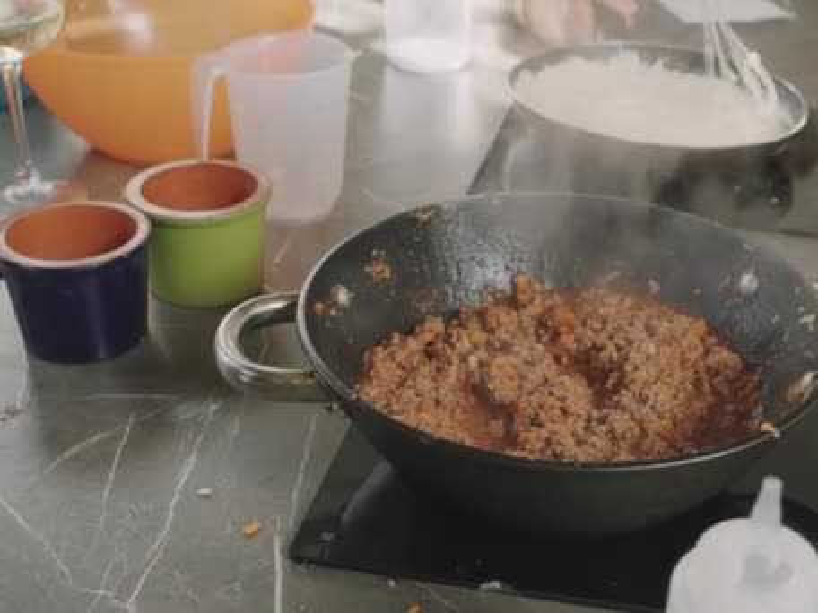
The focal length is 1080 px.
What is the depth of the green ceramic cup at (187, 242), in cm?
108.7
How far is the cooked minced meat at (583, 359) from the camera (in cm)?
92.2
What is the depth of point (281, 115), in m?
1.235
